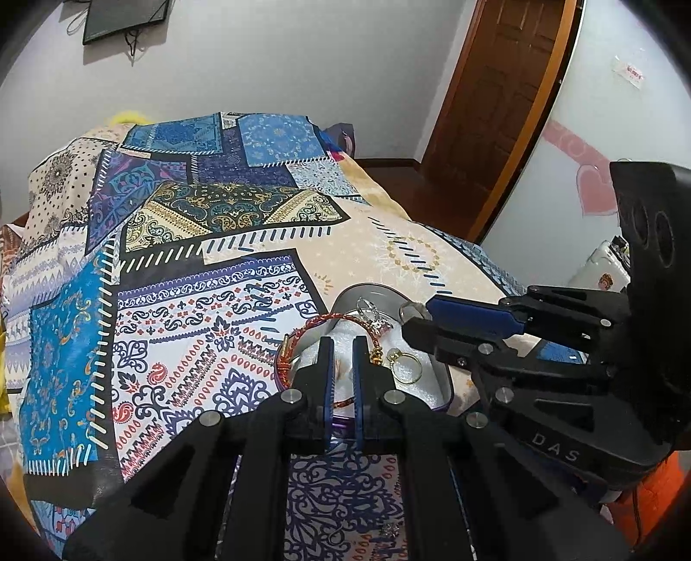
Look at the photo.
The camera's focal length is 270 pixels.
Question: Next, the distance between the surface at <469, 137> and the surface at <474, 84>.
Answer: around 41.7cm

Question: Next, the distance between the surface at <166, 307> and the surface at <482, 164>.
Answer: around 188.6cm

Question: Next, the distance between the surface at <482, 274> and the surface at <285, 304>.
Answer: around 19.4cm

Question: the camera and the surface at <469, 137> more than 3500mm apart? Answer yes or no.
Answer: no

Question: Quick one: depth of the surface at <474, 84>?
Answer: around 133.0cm

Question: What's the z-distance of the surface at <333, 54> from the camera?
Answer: around 105.8cm

